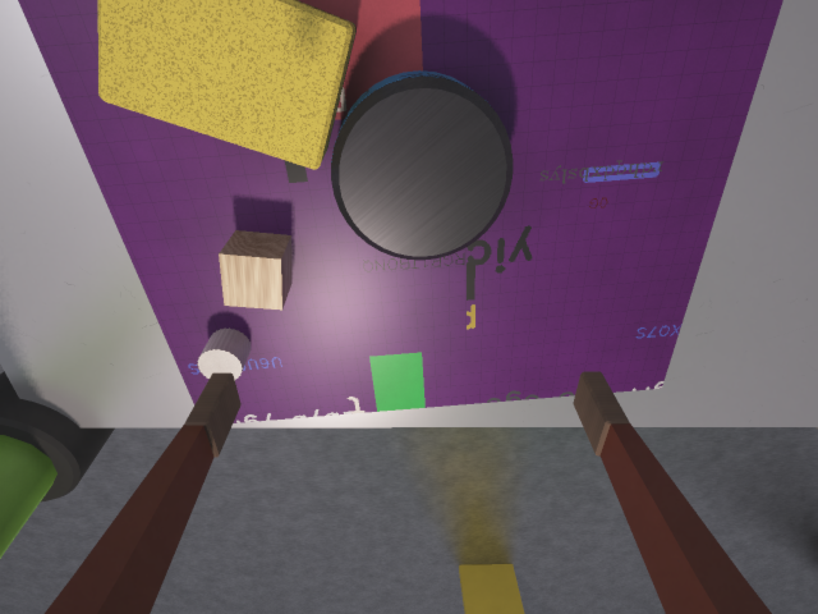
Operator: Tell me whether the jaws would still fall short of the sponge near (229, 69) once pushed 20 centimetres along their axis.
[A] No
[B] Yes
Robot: [A]
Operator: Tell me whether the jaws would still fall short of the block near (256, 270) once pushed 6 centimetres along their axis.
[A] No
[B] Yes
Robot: [B]
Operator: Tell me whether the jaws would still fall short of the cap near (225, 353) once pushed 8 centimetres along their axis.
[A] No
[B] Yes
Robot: [B]
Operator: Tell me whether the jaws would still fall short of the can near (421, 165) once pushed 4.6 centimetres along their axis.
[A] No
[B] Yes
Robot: [B]
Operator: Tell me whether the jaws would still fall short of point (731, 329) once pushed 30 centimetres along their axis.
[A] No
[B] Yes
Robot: [A]
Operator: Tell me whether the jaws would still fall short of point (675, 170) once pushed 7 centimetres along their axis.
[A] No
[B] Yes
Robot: [B]
